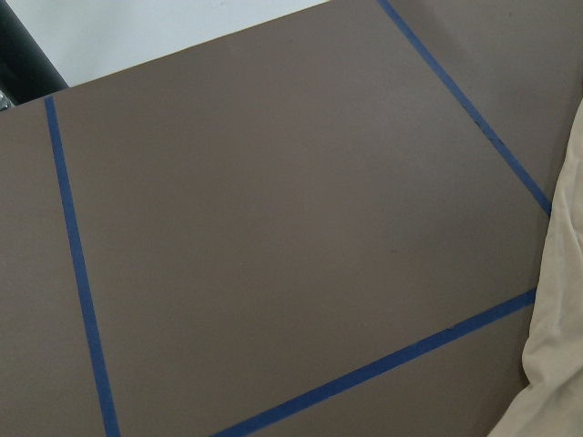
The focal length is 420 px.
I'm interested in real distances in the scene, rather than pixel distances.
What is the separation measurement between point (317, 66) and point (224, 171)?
14.4 cm

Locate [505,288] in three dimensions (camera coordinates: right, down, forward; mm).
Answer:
(157, 49, 312)

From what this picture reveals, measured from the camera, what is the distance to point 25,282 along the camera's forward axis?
34.1cm

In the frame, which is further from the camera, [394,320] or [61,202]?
[61,202]

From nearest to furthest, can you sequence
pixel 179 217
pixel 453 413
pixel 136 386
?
pixel 453 413 < pixel 136 386 < pixel 179 217

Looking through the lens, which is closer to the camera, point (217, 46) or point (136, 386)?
point (136, 386)

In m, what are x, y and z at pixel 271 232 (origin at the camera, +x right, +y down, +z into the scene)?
(-0.016, 0.009, 0.344)

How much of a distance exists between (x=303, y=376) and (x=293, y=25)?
347mm

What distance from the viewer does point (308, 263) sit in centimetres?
33.1

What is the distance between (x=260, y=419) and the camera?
28.6 centimetres

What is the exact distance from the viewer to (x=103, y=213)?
0.363 meters

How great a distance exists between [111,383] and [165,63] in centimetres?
30.8

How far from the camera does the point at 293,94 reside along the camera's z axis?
0.405 meters

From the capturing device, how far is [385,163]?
0.365 metres

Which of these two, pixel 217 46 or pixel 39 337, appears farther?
pixel 217 46

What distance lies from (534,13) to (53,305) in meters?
0.524

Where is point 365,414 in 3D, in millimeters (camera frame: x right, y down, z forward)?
(49, 129, 282)

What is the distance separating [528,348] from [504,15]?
334 millimetres

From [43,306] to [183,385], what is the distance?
5.21 inches

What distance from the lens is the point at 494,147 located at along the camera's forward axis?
364 millimetres

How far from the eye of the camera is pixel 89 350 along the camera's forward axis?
0.313 meters

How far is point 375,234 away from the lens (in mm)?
338

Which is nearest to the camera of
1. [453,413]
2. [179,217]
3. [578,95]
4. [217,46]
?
[453,413]
